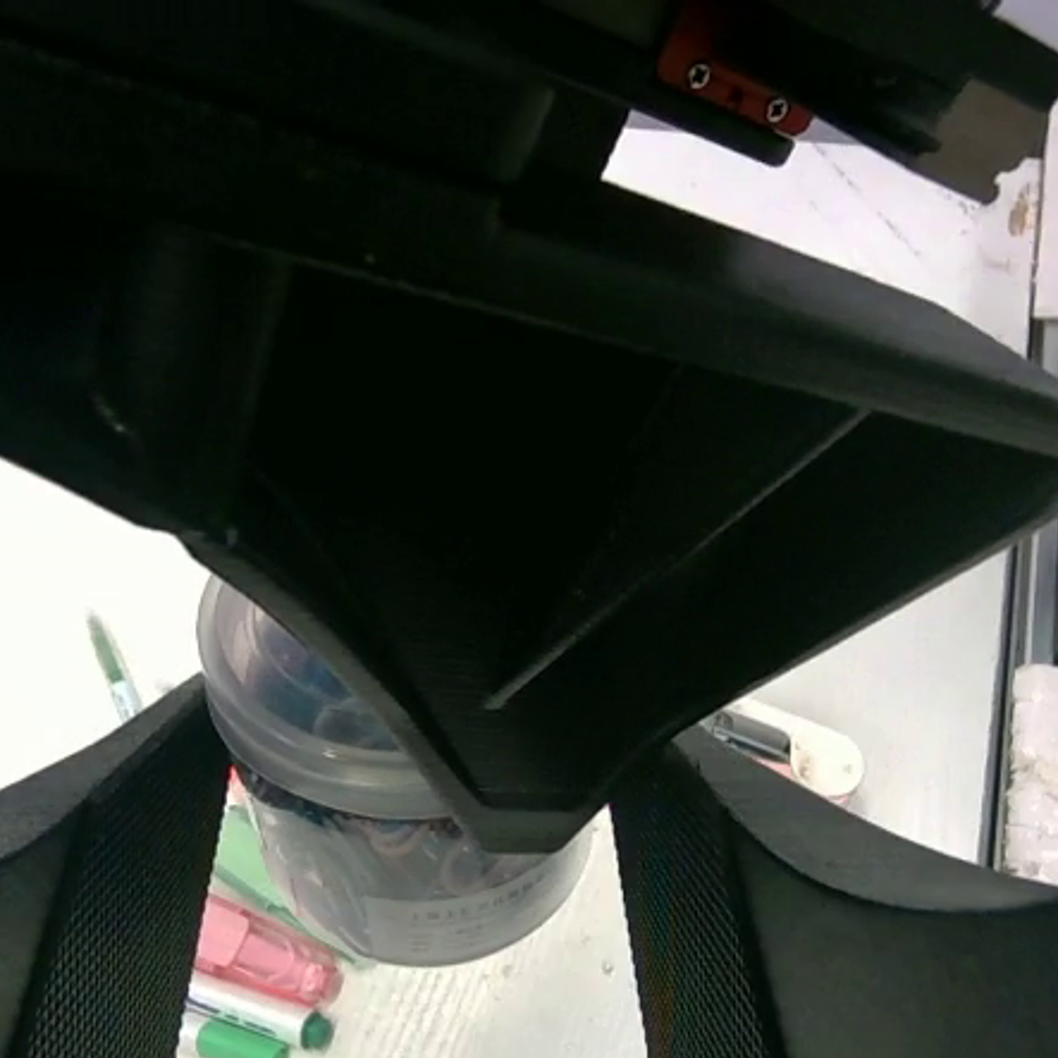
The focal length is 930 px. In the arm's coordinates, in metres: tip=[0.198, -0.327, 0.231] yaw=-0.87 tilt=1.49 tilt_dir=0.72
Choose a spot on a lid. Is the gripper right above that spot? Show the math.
Lid: pixel (285, 715)
Spot straight below the gripper: (537, 1029)
Gap right in the image ≈ -0.009 m
Gap up in the image ≈ -0.014 m (measured in the arm's xy plane; from this camera angle, the point appears above the landing spot)
Image right, in the arm's axes = (cos(yaw), sin(yaw)) = (cos(-0.87), sin(-0.87)) = (0.645, -0.764)
Image up, in the arm's axes = (-sin(yaw), cos(yaw)) = (0.764, 0.645)
Move = gap right × image right + gap up × image up = -0.009 × (0.645, -0.764) + (-0.014) × (0.764, 0.645) = (-0.017, -0.002) m
Target = tip + move = (0.198, -0.327) + (-0.017, -0.002) = (0.181, -0.329) m
Distance to move = √((-0.017)² + (-0.002)²) = 0.017 m
Lined up (within 0.02 m)? 0.017 < 0.02, so yes
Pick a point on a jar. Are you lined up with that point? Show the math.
Jar: pixel (376, 865)
Spot straight below the gripper: (537, 1029)
Gap right in the image ≈ -0.001 m
Gap up in the image ≈ -0.026 m (measured in the arm's xy plane; from this camera angle, the point appears above the landing spot)
Image right, in the arm's axes = (cos(yaw), sin(yaw)) = (cos(-0.87), sin(-0.87)) = (0.645, -0.764)
Image up, in the arm's axes = (-sin(yaw), cos(yaw)) = (0.764, 0.645)
Move = gap right × image right + gap up × image up = -0.001 × (0.645, -0.764) + (-0.026) × (0.764, 0.645) = (-0.021, -0.016) m
Target = tip + move = (0.198, -0.327) + (-0.021, -0.016) = (0.177, -0.343) m
Distance to move = √((-0.021)² + (-0.016)²) = 0.026 m
Lined up (within 0.02 m)? 0.026 ≥ 0.02, so no
